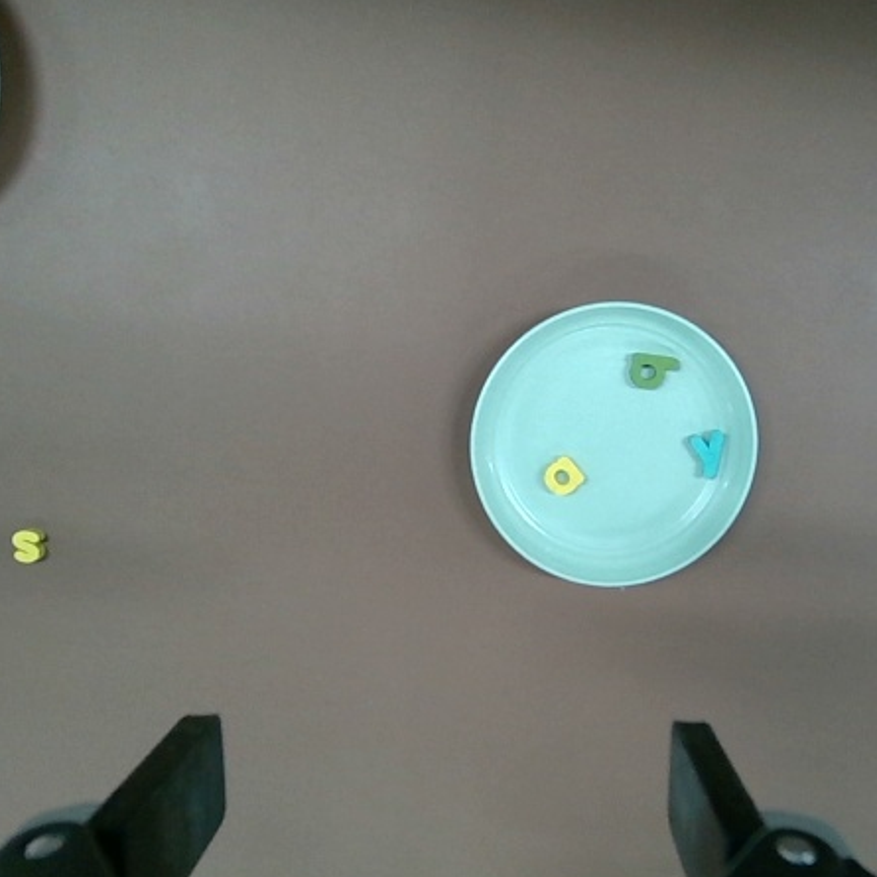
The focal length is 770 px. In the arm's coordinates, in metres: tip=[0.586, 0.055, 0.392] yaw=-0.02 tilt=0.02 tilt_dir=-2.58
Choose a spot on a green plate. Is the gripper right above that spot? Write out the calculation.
Green plate: at (521, 460)
Spot straight below the gripper: (493, 475)
Offset right in the picture ≈ 0.019 m
Offset up in the picture ≈ 0.009 m
Picture right, in the arm's axes = (cos(yaw), sin(yaw)) = (cos(-0.02), sin(-0.02)) = (1.000, -0.020)
Picture up, in the arm's axes = (-sin(yaw), cos(yaw)) = (0.020, 1.000)
Move = offset right * picture right + offset up * picture up = 0.019 * (1.000, -0.020) + 0.009 * (0.020, 1.000) = (0.019, 0.009) m
New position = tip + move = (0.586, 0.055) + (0.019, 0.009) = (0.605, 0.064) m
Length of the move = sqrt(0.019^2 + 0.009^2) = 0.021 m
Lined up (within 0.02 m)? 0.021 >= 0.02, so no
